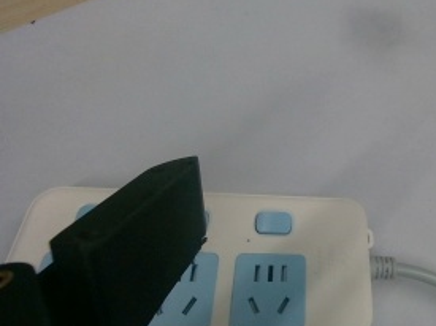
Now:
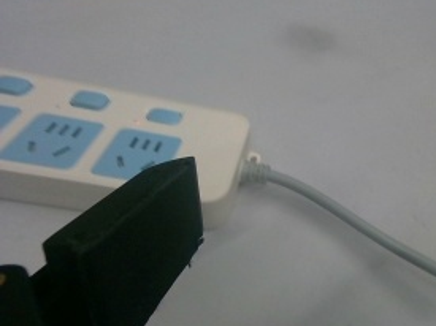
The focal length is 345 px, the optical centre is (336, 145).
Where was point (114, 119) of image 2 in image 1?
[226, 243]
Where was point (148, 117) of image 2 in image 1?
[258, 230]
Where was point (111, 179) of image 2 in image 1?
out of view
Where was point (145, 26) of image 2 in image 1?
[188, 48]
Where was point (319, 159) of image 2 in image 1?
[428, 219]
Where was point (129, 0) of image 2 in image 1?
[156, 8]
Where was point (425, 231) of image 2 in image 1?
out of view
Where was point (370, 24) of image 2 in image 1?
out of view
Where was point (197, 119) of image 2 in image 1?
[310, 220]
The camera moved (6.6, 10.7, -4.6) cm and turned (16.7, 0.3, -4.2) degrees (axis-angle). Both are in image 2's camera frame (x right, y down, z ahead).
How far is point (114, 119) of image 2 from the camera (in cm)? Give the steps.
Same point in image 1: (226, 243)
Lens distortion: small
With the camera's turn undone = (226, 243) rotated by (-16.7, -0.3, 4.2) degrees = (197, 355)
Parallax in y = 355 - 119 = 236 px
Pixels from centre = 355 - 145 = 210 px
Depth = (focal length · move down - pixels from centre · move ahead) / parallax = (345 · 10.7 - 210 · (-4.6)) / 236 = (3691.5 - (-966)) / 236 = 4657.5 / 236 = 19.7 cm
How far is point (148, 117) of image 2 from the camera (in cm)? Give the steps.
Same point in image 1: (258, 230)
Lens distortion: small
With the camera's turn undone = (258, 230) rotated by (-16.7, -0.3, 4.2) degrees = (235, 341)
Parallax in y = 341 - 117 = 224 px
Pixels from centre = 341 - 145 = 196 px
Depth = (focal length · move down - pixels from centre · move ahead) / parallax = (345 · 10.7 - 196 · (-4.6)) / 224 = (3691.5 - (-901.6)) / 224 = 4593.1 / 224 = 20.5 cm
